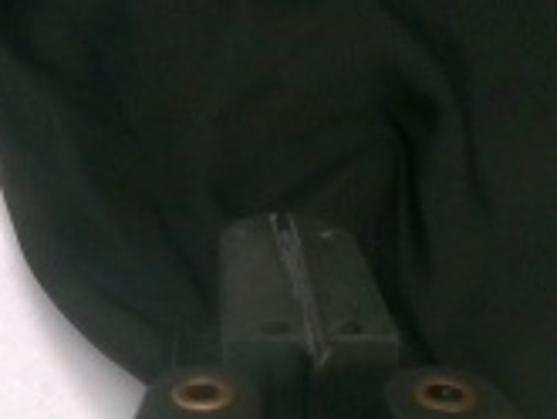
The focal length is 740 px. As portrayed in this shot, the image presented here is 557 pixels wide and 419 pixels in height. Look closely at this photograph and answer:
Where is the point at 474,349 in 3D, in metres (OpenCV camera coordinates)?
(0.036, 0.026, 0.141)

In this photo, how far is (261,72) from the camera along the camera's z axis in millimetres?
155

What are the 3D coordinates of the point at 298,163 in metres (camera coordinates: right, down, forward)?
(0.004, -0.009, 0.147)

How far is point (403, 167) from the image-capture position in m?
0.161

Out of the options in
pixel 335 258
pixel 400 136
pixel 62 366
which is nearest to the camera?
pixel 335 258

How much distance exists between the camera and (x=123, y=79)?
0.139 metres

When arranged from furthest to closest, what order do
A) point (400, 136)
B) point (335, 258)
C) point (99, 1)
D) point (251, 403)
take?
point (400, 136)
point (99, 1)
point (335, 258)
point (251, 403)

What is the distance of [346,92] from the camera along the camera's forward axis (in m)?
0.164

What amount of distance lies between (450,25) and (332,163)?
5.6 cm

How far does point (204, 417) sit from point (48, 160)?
0.062 metres

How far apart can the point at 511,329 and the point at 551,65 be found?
0.075 metres

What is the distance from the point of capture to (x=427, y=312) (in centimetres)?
14.0

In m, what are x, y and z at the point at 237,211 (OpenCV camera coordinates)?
(-0.008, 0.000, 0.134)

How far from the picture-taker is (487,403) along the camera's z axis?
0.072 meters

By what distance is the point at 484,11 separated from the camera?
187 millimetres

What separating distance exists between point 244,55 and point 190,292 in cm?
6.0

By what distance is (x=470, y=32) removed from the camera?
0.184 m

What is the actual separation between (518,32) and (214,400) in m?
0.148

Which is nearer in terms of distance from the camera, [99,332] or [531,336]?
[99,332]

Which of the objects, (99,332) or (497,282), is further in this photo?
(497,282)

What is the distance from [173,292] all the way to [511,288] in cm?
7.6

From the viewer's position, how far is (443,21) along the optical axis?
0.599 feet

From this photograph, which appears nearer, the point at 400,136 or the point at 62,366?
the point at 62,366
